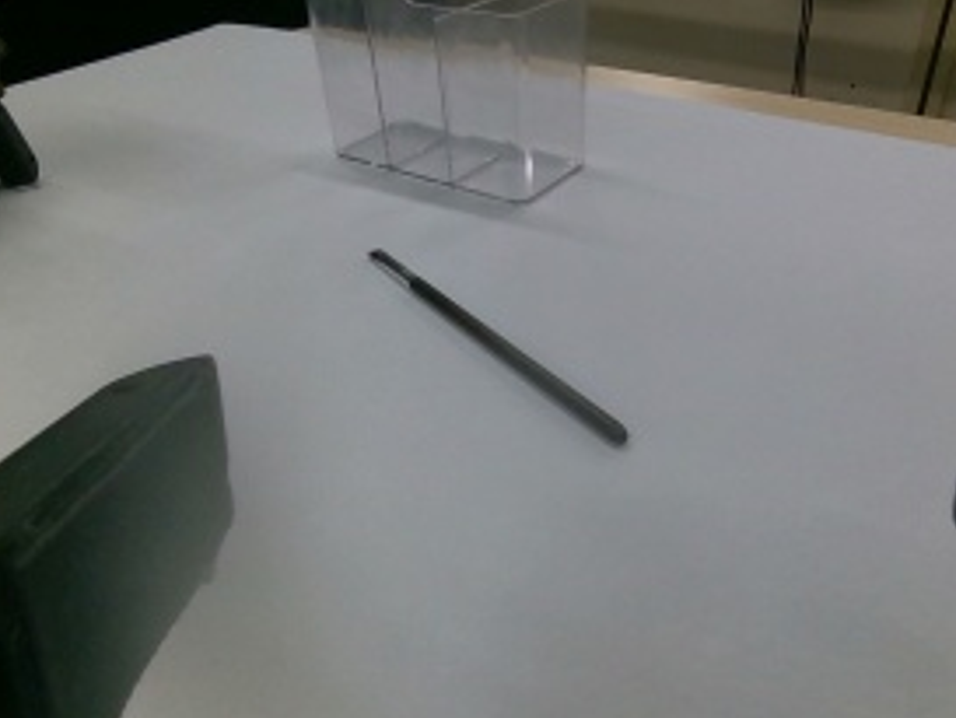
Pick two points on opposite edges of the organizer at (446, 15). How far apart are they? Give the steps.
Real span ~ 13.1 cm
Edge pixels: (320, 65), (583, 73)
Apparent span = sqrt((583 - 320)**2 + (73 - 65)**2) = 263 px
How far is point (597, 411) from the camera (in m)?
0.23
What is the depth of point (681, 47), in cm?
154.2
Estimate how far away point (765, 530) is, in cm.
19.5
